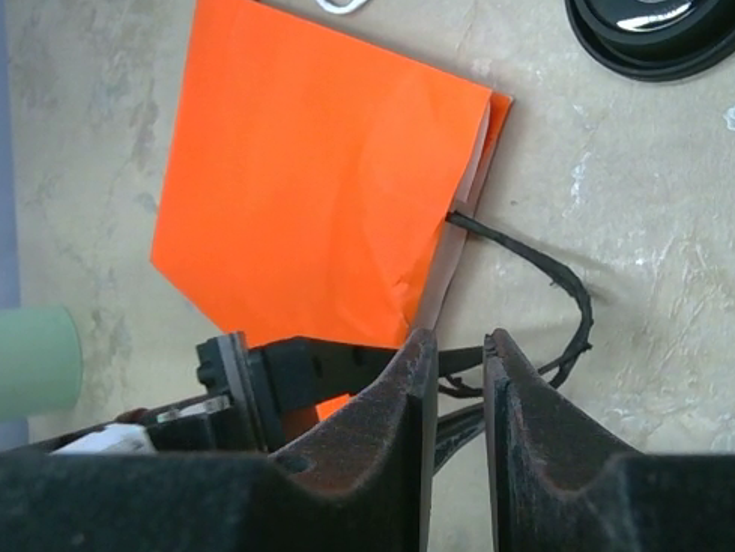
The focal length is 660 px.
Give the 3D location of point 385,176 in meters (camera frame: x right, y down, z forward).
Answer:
(0.010, -0.051, 0.335)

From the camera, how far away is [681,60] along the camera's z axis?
0.235 meters

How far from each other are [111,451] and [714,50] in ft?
0.832

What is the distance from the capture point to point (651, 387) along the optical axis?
259mm

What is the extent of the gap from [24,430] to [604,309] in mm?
733

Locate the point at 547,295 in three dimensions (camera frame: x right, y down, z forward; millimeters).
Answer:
(83, 9, 293)

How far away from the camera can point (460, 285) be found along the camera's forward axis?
330 millimetres

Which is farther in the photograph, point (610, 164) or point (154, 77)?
point (154, 77)

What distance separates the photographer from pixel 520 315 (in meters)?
0.304

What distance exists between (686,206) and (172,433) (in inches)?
8.15

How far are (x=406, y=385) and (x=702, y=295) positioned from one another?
185mm

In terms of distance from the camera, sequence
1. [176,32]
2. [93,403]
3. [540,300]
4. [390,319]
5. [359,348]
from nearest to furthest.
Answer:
1. [359,348]
2. [540,300]
3. [390,319]
4. [176,32]
5. [93,403]

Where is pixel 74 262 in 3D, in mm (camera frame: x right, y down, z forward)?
(-272, -13, 660)

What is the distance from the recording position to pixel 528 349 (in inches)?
11.89

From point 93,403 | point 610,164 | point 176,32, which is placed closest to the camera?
point 610,164

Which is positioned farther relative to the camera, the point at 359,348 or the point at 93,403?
the point at 93,403

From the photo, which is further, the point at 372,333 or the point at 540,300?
the point at 372,333

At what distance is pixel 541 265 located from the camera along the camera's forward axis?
0.285 metres

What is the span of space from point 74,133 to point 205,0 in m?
0.258

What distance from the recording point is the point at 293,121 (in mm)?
390

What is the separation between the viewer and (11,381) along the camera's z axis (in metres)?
0.623

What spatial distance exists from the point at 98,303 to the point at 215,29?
0.968 feet

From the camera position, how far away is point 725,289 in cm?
23.6
